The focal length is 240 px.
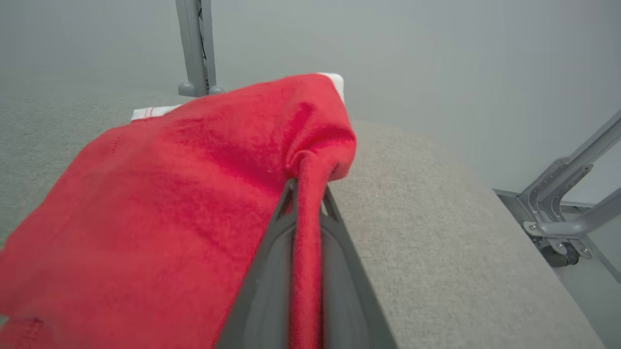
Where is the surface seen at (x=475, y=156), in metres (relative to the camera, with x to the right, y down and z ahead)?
(0.447, -0.041, 0.632)

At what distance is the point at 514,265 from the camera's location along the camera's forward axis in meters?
0.182

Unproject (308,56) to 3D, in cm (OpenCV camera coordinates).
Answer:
(-0.1, -24.3, 49.9)

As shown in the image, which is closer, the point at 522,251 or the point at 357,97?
the point at 522,251

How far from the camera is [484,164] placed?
2.123 ft

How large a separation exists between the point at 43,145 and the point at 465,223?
1.146 feet

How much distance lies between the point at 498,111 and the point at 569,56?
162mm

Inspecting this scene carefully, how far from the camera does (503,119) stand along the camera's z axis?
0.564 meters

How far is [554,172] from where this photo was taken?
0.617 m

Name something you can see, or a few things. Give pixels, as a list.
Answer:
- garment [170, 193]

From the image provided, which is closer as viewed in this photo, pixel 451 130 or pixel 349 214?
pixel 349 214

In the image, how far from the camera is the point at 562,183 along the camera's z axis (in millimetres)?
613

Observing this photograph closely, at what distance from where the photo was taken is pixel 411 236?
179 millimetres

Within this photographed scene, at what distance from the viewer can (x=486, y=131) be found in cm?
58.7

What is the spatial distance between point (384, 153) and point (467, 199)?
0.091 metres

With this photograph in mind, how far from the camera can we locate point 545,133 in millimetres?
574

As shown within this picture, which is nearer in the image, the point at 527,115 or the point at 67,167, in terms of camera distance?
the point at 67,167

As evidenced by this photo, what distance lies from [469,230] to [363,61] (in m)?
0.419
